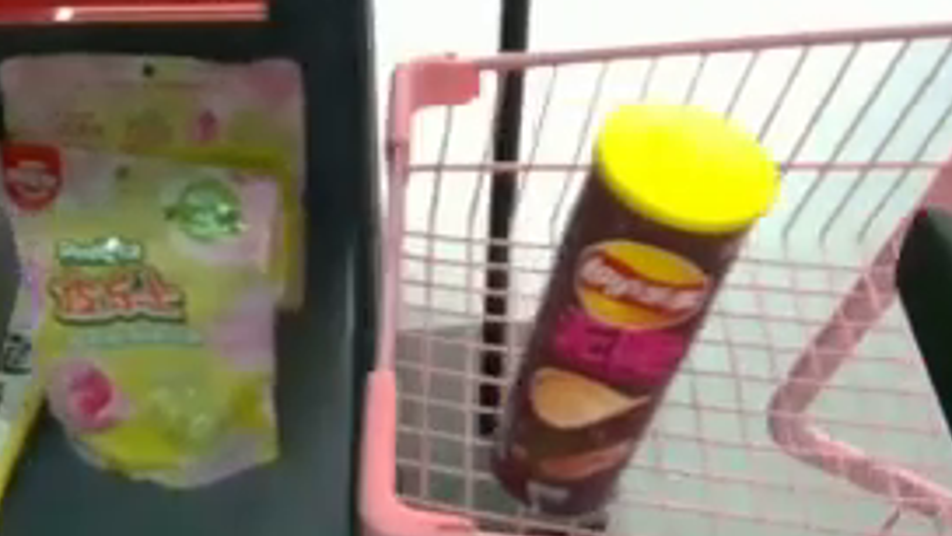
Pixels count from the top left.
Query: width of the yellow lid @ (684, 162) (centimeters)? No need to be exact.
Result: Approx. 7 centimeters
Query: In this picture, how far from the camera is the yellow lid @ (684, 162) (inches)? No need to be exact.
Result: Approx. 17 inches
